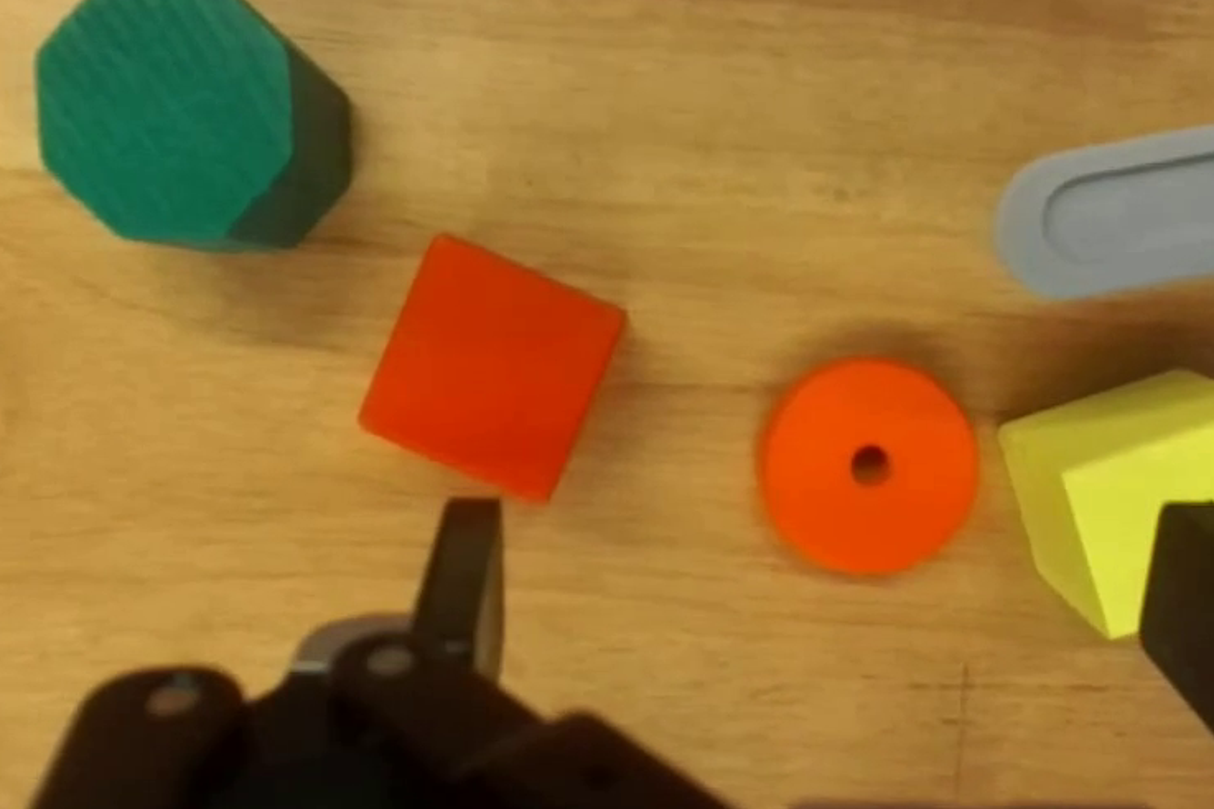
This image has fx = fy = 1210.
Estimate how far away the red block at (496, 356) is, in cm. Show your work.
Physical span ≈ 3.2 cm
Endpoints: (449, 465), (533, 271)
Span in the image = √((533 - 449)² + (465 - 271)²) = 211 px
Depth = focal length × physical span / span in the image = 1210 × 3.2 / 211 = 18.4 cm
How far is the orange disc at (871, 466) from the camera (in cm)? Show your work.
Physical span ≈ 3.6 cm
Endpoints: (758, 466), (977, 466)
Span in the image = 977 - 758 = 219 px
Depth = focal length × physical span / span in the image = 1210 × 3.6 / 219 = 19.9 cm
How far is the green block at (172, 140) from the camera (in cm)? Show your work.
Physical span ≈ 3.7 cm
Endpoints: (101, 218), (275, 29)
Span in the image = √((275 - 101)² + (218 - 29)²) = 257 px
Depth = focal length × physical span / span in the image = 1210 × 3.7 / 257 = 17.4 cm
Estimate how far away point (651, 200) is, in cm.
20.9
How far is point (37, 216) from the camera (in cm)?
21.0
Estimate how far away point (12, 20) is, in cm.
20.8
